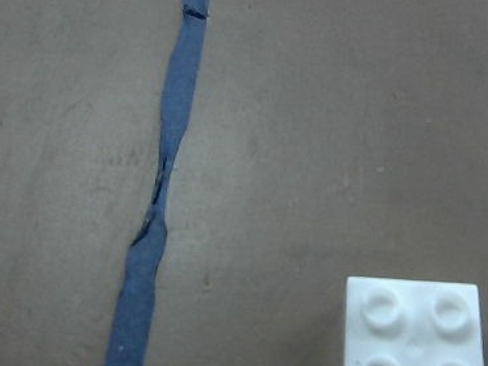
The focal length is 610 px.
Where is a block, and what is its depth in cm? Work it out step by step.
Location: (413, 332)
Edges: (345, 352), (483, 358)
Span in the image = sqrt((483 - 345)^2 + (358 - 352)^2) = 138 px
Real span ≈ 3.1 cm
Depth = focal length * real span / span in the image = 610 * 3.1 / 138 = 13.7 cm
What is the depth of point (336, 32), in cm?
21.4
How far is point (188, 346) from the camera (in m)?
0.159
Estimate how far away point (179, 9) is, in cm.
21.7
